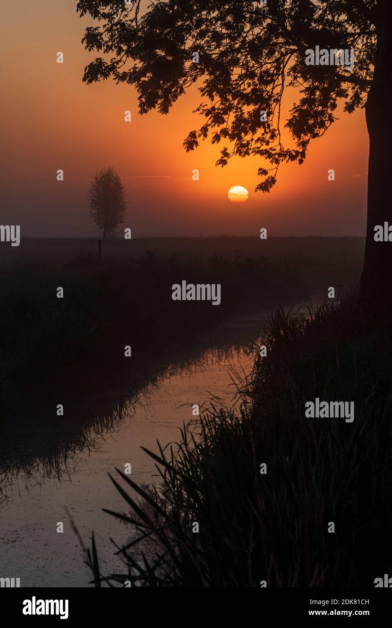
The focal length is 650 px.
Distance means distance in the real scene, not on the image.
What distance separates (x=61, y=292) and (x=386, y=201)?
7.21m

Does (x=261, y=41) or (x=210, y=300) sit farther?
(x=210, y=300)

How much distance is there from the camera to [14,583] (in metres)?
4.93

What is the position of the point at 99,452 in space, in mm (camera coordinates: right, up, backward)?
(-1172, -1685, -7883)

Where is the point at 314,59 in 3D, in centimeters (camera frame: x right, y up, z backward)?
(245, 526, -1345)

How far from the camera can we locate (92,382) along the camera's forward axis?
455 inches

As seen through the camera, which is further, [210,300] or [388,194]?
[210,300]

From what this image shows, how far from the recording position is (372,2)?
44.8ft

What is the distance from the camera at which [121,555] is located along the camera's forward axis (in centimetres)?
538

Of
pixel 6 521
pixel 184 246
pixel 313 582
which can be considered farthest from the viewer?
pixel 184 246

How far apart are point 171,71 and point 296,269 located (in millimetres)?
19708

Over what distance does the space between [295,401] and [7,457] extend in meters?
4.43

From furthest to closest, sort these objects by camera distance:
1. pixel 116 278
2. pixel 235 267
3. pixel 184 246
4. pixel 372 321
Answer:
pixel 184 246 > pixel 235 267 > pixel 116 278 > pixel 372 321

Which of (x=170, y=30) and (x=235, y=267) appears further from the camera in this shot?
(x=235, y=267)

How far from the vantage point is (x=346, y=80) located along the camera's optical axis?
13.4m

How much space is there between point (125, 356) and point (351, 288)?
19.9 ft

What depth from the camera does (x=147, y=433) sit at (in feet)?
28.4

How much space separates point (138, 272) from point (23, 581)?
1591 centimetres

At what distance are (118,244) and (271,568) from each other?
68.0 m

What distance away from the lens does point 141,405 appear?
10148 millimetres

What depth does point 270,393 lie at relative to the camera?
24.5ft

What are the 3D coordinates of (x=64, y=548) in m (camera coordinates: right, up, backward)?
(-1.11, -1.98, -5.48)

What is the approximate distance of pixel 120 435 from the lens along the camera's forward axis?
8.62 m
